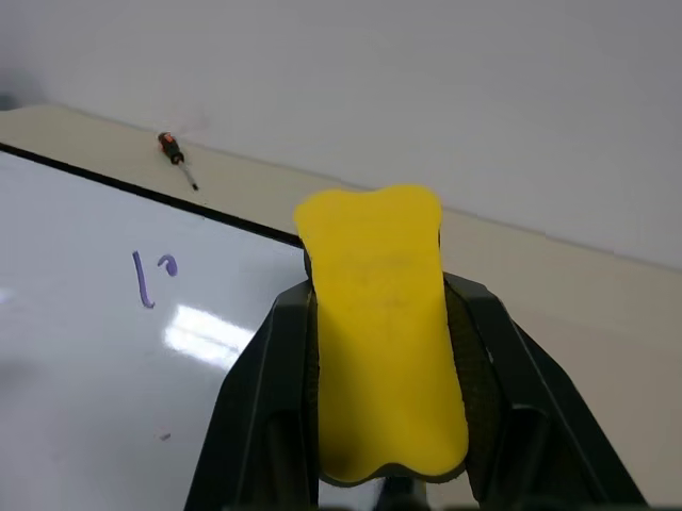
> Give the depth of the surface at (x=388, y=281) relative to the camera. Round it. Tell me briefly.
About 9 cm from the camera.
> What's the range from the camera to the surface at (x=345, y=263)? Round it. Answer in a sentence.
Its depth is about 10 cm.
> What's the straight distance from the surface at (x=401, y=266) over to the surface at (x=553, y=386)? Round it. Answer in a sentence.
My estimate is 4 cm.
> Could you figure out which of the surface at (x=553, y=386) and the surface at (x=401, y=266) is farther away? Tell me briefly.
The surface at (x=401, y=266).
